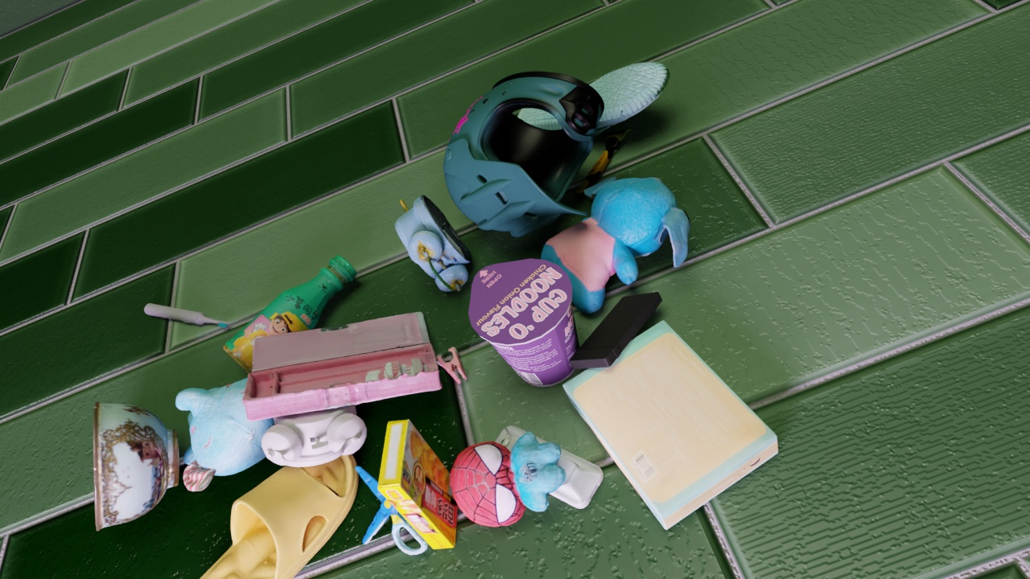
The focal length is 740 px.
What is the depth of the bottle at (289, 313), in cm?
106.8
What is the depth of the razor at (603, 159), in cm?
110.2
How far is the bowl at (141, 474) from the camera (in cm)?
94.4
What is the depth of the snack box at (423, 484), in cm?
77.0
